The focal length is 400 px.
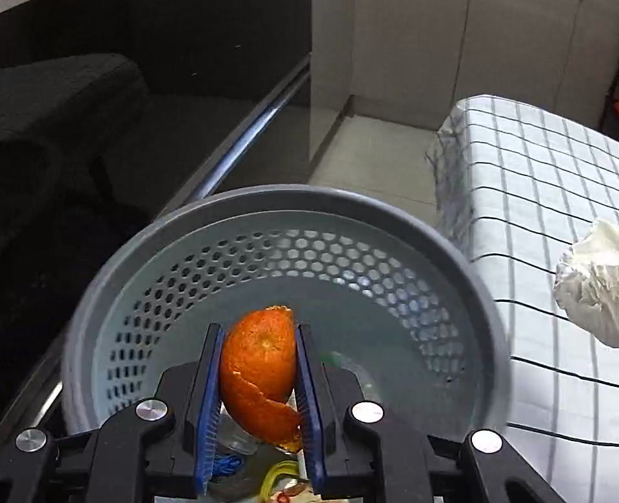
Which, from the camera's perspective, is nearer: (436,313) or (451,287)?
(451,287)

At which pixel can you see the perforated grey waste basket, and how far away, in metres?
(485, 321), 0.227 metres

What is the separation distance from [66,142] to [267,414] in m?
0.26

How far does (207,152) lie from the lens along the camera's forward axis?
1.530 ft

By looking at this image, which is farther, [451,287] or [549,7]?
[549,7]

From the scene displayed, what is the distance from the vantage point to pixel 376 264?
12.65 inches

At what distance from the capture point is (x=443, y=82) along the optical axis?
3.860 feet

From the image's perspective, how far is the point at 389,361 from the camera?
354mm

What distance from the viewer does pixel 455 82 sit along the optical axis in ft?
3.81

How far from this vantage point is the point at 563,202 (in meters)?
0.36

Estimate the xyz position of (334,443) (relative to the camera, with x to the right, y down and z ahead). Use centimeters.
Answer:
(0.6, 3.9, 7.4)

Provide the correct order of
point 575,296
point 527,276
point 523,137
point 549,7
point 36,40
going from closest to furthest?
point 575,296 < point 36,40 < point 527,276 < point 523,137 < point 549,7

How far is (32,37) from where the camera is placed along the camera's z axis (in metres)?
0.18

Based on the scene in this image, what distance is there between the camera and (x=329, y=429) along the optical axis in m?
0.08

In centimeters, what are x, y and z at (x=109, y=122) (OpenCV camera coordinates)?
(-16.5, -10.8, 28.7)

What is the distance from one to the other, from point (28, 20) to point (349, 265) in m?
0.31

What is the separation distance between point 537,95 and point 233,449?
130.3 centimetres

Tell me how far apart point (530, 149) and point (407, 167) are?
0.73 meters
